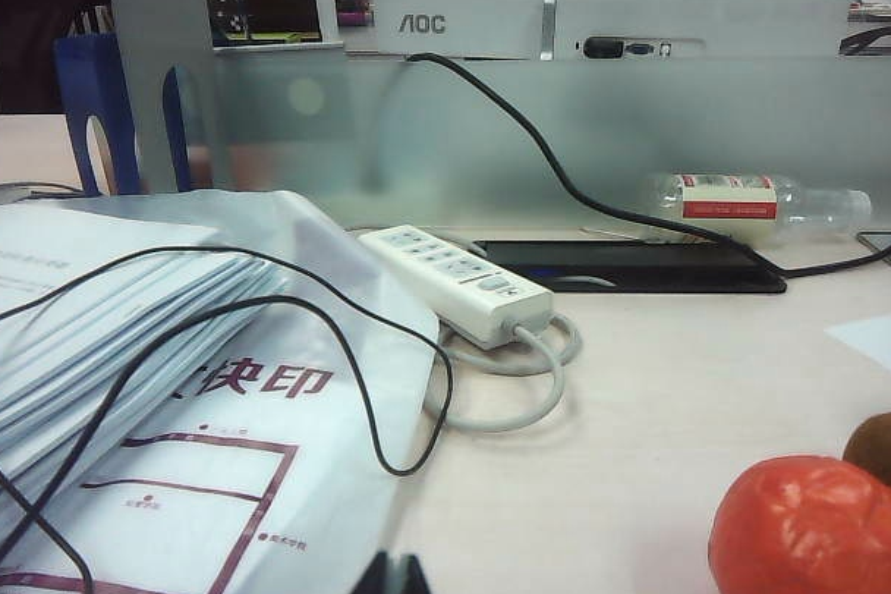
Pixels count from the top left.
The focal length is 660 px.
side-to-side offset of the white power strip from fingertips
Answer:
Right by 0.8 inches
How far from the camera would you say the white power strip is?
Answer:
17.5 inches
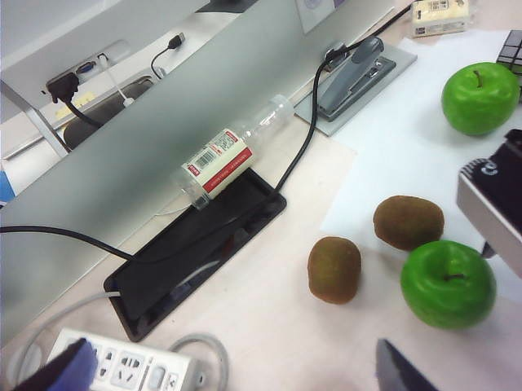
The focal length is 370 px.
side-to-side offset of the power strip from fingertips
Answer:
Left by 5.7 inches
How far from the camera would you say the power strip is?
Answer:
16.0 inches
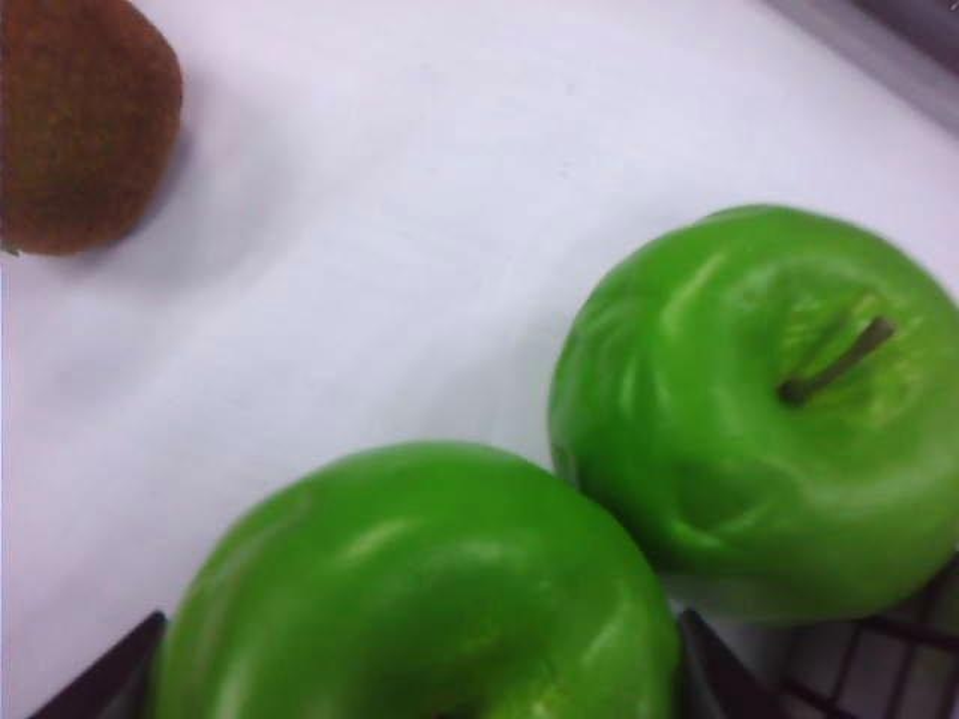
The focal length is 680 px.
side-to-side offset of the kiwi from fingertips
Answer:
Left by 3.2 inches
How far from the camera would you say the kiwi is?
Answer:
6.1 inches
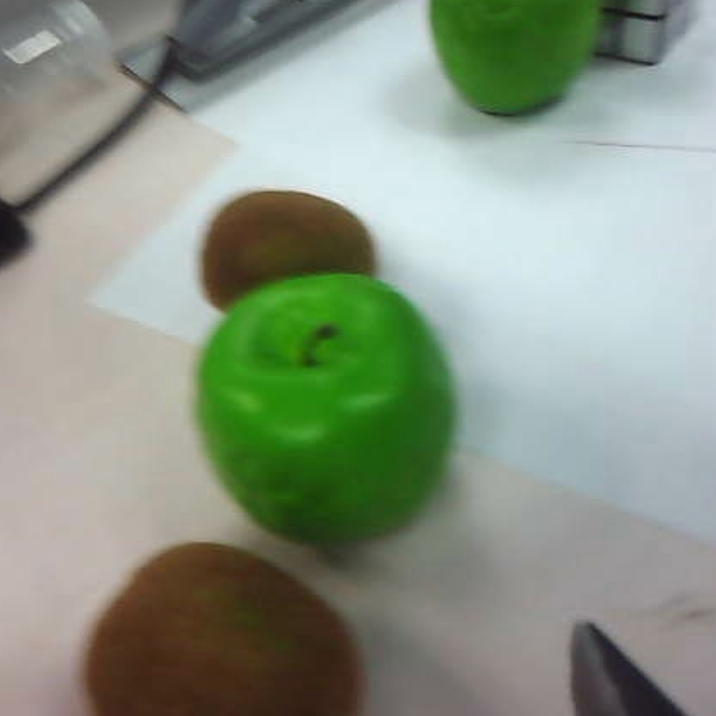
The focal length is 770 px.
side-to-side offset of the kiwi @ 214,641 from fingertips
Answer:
Left by 0.9 inches
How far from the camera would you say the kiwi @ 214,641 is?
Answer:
7.2 inches
